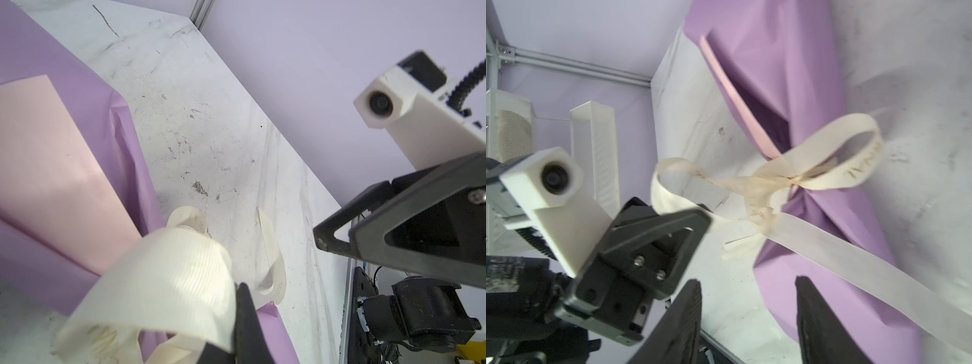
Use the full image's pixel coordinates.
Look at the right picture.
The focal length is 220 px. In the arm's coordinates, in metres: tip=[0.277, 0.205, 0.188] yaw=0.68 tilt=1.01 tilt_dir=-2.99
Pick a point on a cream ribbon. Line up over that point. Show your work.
Cream ribbon: at (825, 245)
Where the gripper would land: (875, 228)
Error right in the picture ≈ -0.023 m
Error up in the picture ≈ -0.012 m
Picture right, in the arm's axes = (cos(yaw), sin(yaw)) = (cos(0.68), sin(0.68)) = (0.778, 0.629)
Picture up, in the arm's axes = (-sin(yaw), cos(yaw)) = (-0.629, 0.778)
Move = error right * picture right + error up * picture up = -0.023 * (0.778, 0.629) + (-0.012) * (-0.629, 0.778) = (-0.010, -0.024) m
New position = tip + move = (0.277, 0.205) + (-0.010, -0.024) = (0.267, 0.181) m
Length of the move = sqrt((-0.010)^2 + (-0.024)^2) = 0.026 m
Lined up already (within 0.02 m)? 0.026 >= 0.02, so no
